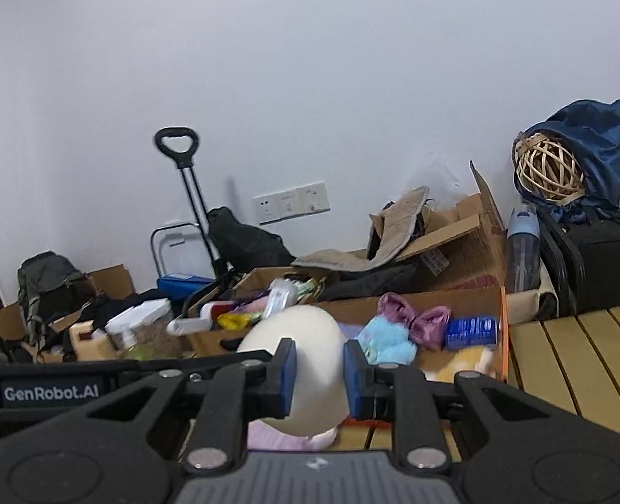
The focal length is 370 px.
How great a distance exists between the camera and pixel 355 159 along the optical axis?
3.561ft

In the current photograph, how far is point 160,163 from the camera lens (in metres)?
1.32

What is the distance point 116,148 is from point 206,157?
0.47 meters

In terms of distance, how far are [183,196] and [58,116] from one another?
90.0 cm

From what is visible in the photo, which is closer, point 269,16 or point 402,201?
point 402,201

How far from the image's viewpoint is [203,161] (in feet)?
4.13

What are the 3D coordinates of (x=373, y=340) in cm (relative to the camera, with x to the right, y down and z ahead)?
(8.3, 11.6, 47.7)

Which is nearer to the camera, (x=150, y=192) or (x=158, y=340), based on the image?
(x=158, y=340)

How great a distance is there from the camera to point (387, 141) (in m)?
1.04

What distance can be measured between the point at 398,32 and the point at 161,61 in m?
0.86

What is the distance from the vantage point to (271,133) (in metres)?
1.15

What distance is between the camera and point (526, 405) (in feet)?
0.23

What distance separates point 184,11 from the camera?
1119 mm

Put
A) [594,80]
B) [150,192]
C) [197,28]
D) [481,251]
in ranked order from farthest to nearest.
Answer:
[150,192] > [197,28] > [594,80] > [481,251]

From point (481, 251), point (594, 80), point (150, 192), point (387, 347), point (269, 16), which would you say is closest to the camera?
point (387, 347)

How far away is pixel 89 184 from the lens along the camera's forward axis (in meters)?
1.47

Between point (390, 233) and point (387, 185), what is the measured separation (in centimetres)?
34.5

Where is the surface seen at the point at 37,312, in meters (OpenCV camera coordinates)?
(-1.131, 0.241, 1.237)

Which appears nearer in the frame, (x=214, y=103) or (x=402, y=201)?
(x=402, y=201)

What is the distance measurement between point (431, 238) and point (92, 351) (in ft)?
2.23

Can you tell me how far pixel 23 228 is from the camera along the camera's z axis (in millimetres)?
1553

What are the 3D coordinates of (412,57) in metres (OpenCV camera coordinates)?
(0.291, -0.561, 0.941)

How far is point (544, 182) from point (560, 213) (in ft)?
0.28
